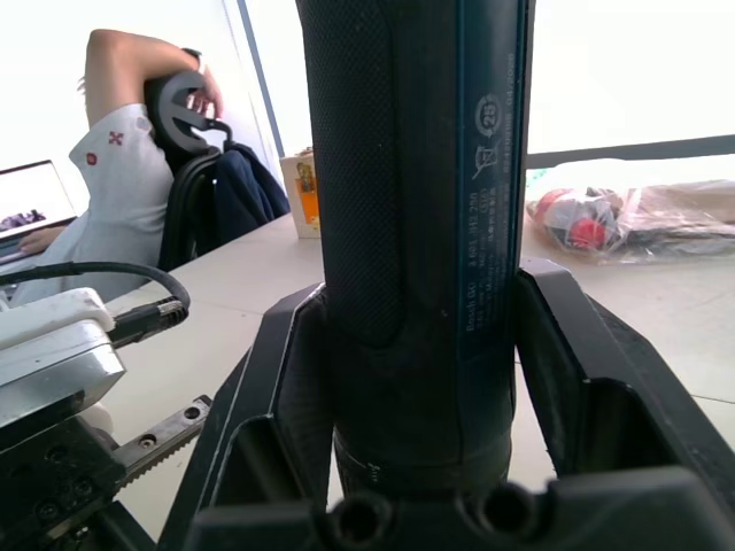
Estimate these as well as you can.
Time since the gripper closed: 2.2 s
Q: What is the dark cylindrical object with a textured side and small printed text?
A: A Bosch tool
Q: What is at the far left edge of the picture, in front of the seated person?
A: A laptop
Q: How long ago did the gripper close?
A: The gripper closed 2.2 seconds ago.
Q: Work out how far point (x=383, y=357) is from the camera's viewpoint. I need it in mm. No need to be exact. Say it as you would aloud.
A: seventy-seven millimetres
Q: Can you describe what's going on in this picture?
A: A black gripper is holding a dark, cylindrical Bosch tool upright over a pale tabletop. Behind it, a person in a light short-sleeved top sits in a chair near a laptop. A clear plastic bag with red items inside and a small box with an orange patch are also on the table.
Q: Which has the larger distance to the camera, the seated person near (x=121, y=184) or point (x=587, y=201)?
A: the seated person near (x=121, y=184)
